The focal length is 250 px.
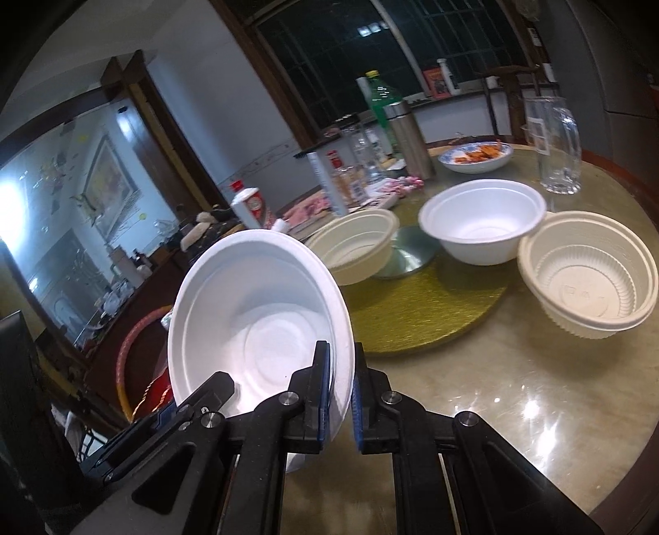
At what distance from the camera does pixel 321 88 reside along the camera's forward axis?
1412 millimetres

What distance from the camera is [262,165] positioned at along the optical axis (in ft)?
5.731

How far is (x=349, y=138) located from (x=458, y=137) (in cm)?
42.8

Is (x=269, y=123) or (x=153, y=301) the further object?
(x=269, y=123)

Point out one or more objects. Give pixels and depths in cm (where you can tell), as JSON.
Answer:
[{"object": "steel flask", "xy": [412, 140], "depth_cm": 47.6}, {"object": "green round mat", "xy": [428, 305], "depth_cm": 26.2}, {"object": "clear glass mug", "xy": [554, 144]}, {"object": "ribbed cream bowl", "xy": [589, 276]}]

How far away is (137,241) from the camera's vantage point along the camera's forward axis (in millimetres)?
1204

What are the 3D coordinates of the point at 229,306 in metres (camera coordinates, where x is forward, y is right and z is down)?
(0.166, -0.075, 0.017)

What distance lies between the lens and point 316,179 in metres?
1.742

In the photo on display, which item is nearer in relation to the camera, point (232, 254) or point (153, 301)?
point (232, 254)

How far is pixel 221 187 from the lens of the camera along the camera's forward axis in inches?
76.27

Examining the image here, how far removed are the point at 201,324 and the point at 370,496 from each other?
192mm

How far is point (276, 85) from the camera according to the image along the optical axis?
1.302 m

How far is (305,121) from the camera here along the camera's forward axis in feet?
5.030

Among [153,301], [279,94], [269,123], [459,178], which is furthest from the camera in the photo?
[269,123]

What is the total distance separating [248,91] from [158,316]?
1.616 metres

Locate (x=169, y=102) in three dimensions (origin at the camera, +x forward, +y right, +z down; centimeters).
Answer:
(142.0, -146.5, -157.9)

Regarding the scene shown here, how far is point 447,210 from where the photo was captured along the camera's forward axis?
29.9 centimetres

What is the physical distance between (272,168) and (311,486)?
6.408 feet
